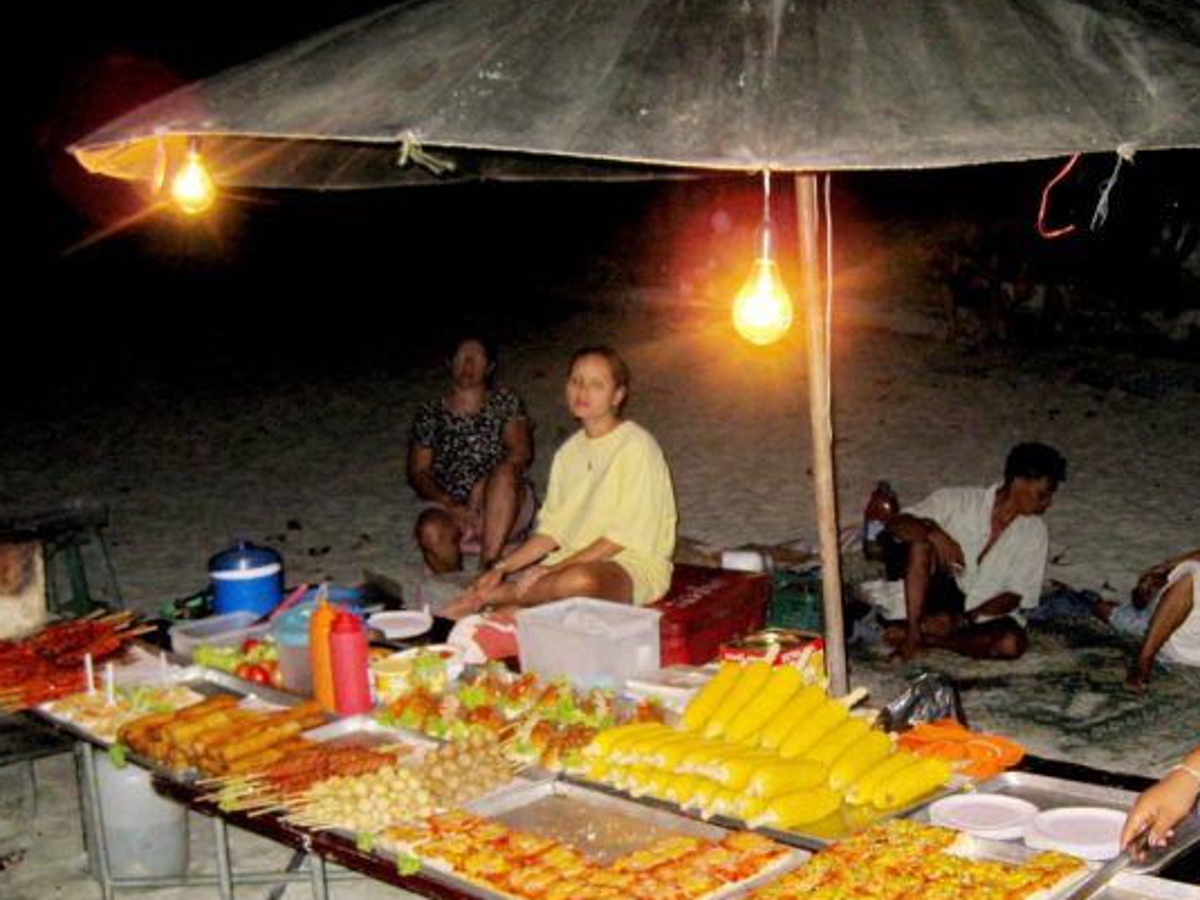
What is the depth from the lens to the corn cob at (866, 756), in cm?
383.4
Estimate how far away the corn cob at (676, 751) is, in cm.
389.8
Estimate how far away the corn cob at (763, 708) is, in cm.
403.9
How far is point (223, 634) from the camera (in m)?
5.492
